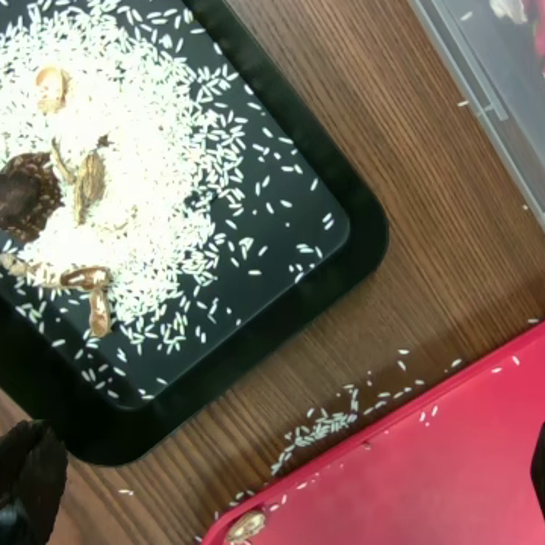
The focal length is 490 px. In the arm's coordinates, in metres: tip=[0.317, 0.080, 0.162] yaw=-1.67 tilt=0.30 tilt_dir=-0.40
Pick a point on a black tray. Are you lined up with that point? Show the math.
Black tray: at (111, 429)
Spot straight below the gripper: (267, 282)
Gap right in the image ~ -0.083 m
Gap up in the image ~ -0.076 m
Image right, in the arm's axes = (cos(yaw), sin(yaw)) = (cos(-1.67), sin(-1.67)) = (-0.099, -0.995)
Image up, in the arm's axes = (-sin(yaw), cos(yaw)) = (0.995, -0.099)
Move = gap right * image right + gap up * image up = -0.083 * (-0.099, -0.995) + (-0.076) * (0.995, -0.099) = (-0.067, 0.090) m
Target = tip + move = (0.317, 0.080) + (-0.067, 0.090) = (0.250, 0.170) m
Length of the move = sqrt((-0.067)**2 + 0.090**2) = 0.112 m
Lined up (within 0.02 m)? 0.112 >= 0.02, so no
